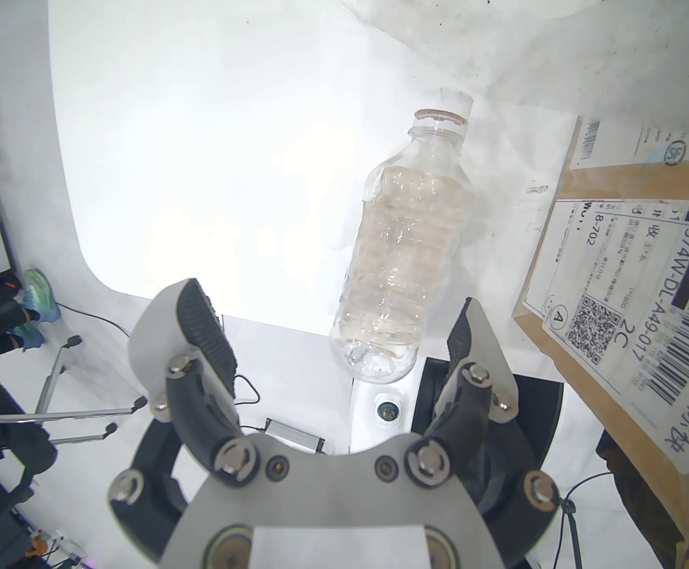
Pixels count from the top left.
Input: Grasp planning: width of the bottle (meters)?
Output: 0.060
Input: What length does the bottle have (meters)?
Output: 0.197
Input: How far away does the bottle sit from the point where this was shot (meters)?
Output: 0.138
